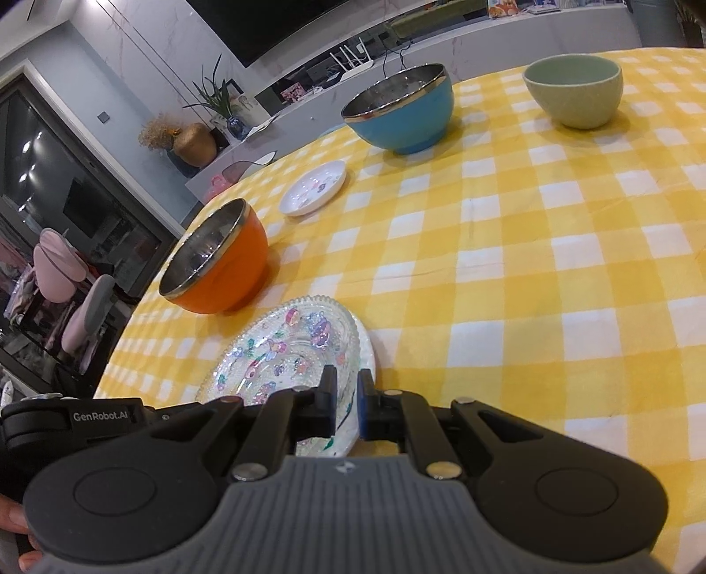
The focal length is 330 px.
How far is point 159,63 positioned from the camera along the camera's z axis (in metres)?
1.624

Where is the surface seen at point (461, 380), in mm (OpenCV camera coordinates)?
(57, 42, 157)

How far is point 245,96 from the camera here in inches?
69.86

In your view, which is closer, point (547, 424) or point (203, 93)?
point (547, 424)

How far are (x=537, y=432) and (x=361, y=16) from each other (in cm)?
193.1

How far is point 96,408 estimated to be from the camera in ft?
0.414

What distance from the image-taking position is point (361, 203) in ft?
1.034

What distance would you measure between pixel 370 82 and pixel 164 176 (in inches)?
72.96

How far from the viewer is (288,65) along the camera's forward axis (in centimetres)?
160.9

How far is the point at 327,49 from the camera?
146.5 centimetres

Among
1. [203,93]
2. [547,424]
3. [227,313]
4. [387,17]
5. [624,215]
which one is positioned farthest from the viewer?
[203,93]

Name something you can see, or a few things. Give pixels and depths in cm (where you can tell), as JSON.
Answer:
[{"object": "orange steel-lined bowl", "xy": [230, 274], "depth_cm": 27.4}, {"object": "pale green bowl", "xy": [578, 97], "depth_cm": 17.1}, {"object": "small white plate", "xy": [316, 188]}, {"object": "blue bowl", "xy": [410, 118], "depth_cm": 27.6}, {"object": "chair", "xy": [84, 322], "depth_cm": 116.8}, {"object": "yellow-and-white check cloth", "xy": [529, 264], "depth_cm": 17.2}]

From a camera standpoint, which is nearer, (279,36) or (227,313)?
(227,313)

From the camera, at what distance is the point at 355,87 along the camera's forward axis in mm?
1427

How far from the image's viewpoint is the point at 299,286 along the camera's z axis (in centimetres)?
28.5

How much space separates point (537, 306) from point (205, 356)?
29.0 cm

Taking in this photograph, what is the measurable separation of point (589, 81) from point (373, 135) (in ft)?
0.761

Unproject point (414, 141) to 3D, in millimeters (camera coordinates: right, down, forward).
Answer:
(68, -158, 304)
